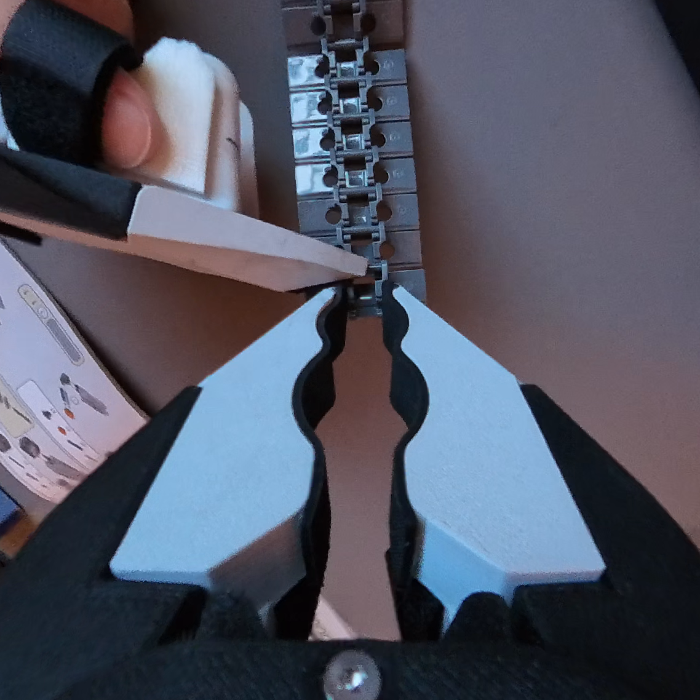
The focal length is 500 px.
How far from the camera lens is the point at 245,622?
0.060 metres

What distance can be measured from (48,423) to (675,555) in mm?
311

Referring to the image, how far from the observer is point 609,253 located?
0.567 feet

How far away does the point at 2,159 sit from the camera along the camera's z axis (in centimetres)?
11.2

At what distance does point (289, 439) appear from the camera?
0.084 m

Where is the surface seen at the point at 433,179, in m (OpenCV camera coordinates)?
(0.031, -0.062, 0.177)

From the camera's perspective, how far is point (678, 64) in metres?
0.142

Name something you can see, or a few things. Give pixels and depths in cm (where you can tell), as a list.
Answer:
- table [577,192]: 16.6 cm
- grey track chain [349,103]

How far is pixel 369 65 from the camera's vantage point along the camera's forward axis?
0.156m

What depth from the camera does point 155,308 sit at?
0.786 ft

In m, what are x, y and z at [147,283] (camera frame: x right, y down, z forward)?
(-0.093, -0.031, 0.233)

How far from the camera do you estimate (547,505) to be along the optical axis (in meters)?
0.072
